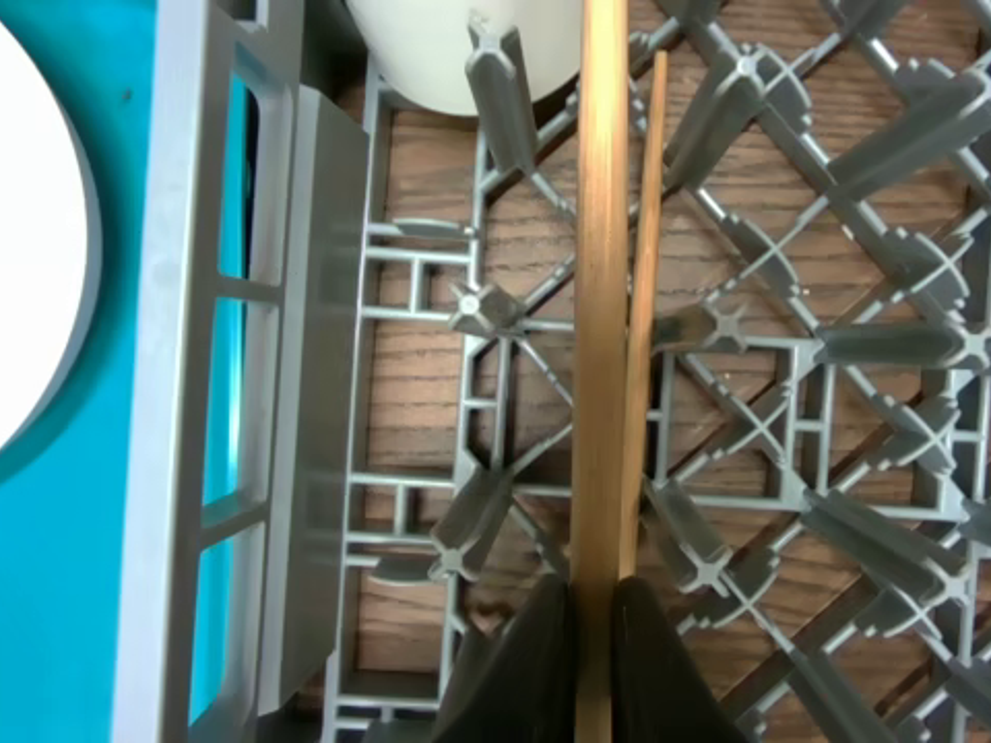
How much lateral travel brings the tool tip in line with the white cup at (x=428, y=34)? [inches] Digits only. Use signs: + is left.
=> 1.6
Camera distance of the white cup at (x=428, y=34)? [inches] Digits only.
=> 6.3
